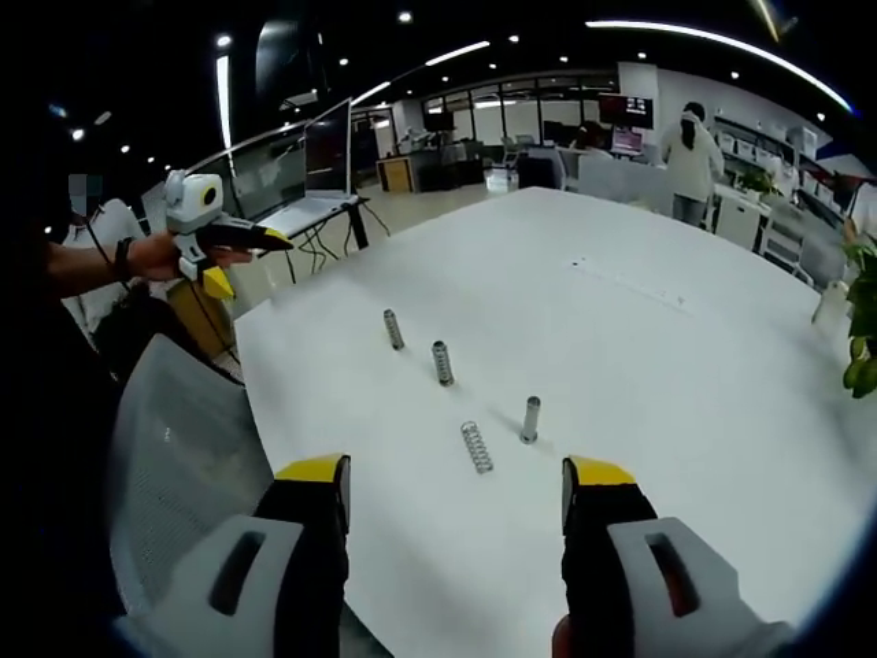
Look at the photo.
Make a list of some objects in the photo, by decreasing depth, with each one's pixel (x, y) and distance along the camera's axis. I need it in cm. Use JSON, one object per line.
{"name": "gray mesh chair", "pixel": [511, 151], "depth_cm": 477.6}
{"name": "wooden cabinet", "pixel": [395, 173], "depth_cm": 470.7}
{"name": "black computer monitor", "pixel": [441, 121], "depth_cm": 420.3}
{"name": "black computer monitor", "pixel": [555, 132], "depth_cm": 407.7}
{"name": "black computer monitor", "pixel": [625, 140], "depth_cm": 225.4}
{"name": "gray mesh chair", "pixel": [569, 158], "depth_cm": 188.5}
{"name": "black computer monitor", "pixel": [326, 139], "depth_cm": 55.6}
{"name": "metal spring", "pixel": [391, 321], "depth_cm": 35.5}
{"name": "metal spring", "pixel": [439, 350], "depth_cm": 29.4}
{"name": "metal spring", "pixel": [472, 436], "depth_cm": 27.0}
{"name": "metal bolt", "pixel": [529, 432], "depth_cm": 24.9}

